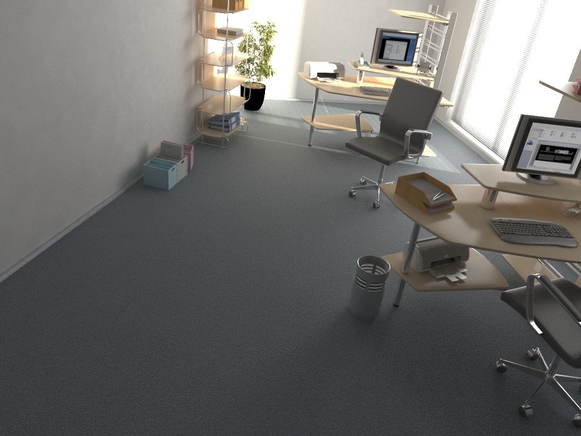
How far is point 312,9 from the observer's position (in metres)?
6.66

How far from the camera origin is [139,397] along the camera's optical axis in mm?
2558

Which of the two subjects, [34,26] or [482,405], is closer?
[482,405]

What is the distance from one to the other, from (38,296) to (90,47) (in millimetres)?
1750

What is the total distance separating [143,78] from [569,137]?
10.8ft

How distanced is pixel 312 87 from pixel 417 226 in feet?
15.0

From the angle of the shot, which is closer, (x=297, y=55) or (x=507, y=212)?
(x=507, y=212)

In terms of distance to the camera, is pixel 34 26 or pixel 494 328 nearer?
pixel 34 26

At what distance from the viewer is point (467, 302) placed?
139 inches

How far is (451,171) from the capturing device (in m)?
5.57

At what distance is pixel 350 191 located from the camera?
15.6ft

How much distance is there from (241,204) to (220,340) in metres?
1.68

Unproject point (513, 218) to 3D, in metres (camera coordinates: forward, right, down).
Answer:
(3.07, 1.36, 0.01)

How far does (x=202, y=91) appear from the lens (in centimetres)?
551

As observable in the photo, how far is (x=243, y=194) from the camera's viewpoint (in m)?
4.58

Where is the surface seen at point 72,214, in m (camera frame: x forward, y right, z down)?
(3.81, -1.65, -0.02)

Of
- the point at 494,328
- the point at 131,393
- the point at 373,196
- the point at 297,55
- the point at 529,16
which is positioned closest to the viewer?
the point at 131,393

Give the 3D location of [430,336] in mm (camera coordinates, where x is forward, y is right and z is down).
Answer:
(3190, 887, 750)

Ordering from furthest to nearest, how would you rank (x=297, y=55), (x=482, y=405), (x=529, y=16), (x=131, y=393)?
(x=297, y=55) → (x=529, y=16) → (x=482, y=405) → (x=131, y=393)

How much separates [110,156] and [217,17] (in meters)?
2.11

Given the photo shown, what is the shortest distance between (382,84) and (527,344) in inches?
132

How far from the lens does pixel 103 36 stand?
3.67 meters

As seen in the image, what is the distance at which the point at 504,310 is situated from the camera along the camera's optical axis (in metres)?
3.50
